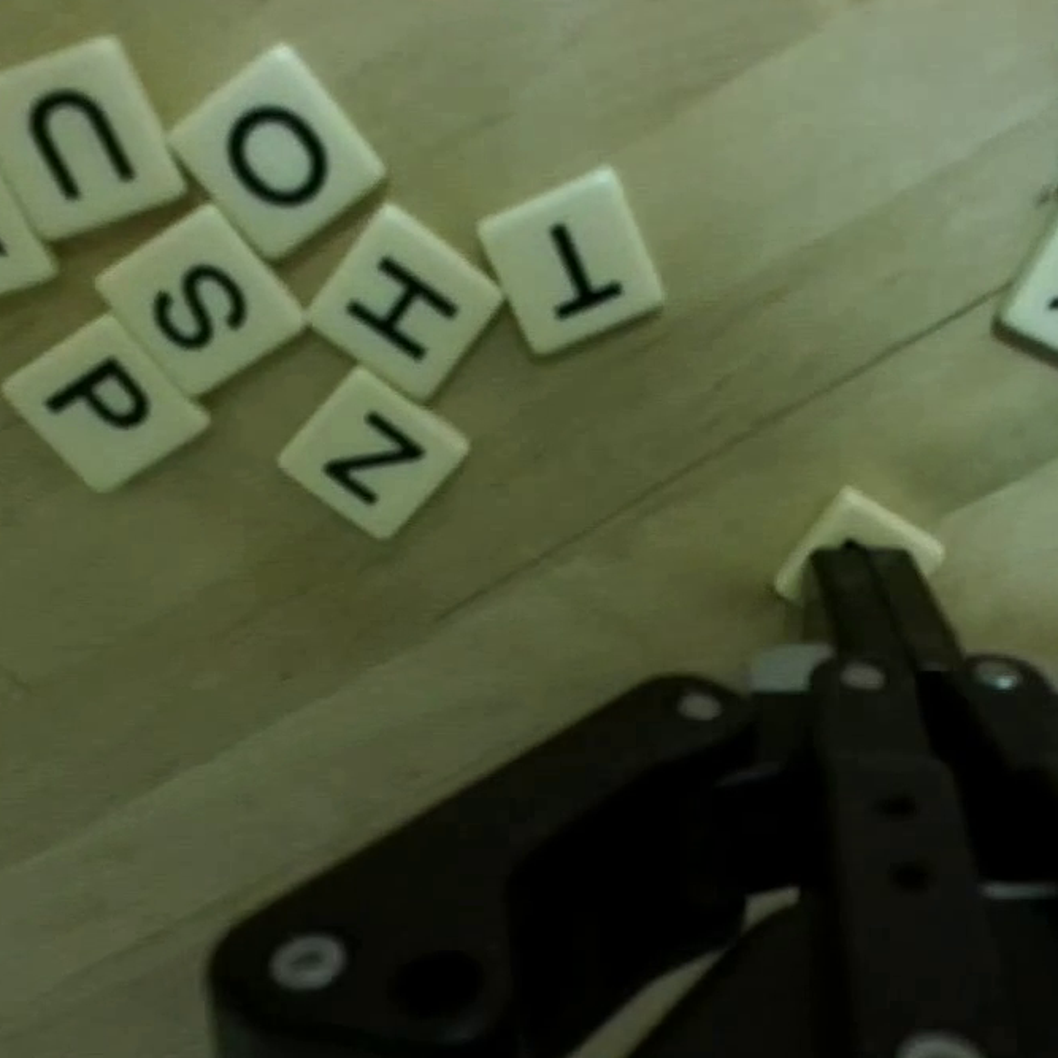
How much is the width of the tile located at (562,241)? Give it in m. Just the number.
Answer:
0.019
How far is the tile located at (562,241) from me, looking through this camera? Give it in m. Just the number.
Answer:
0.146
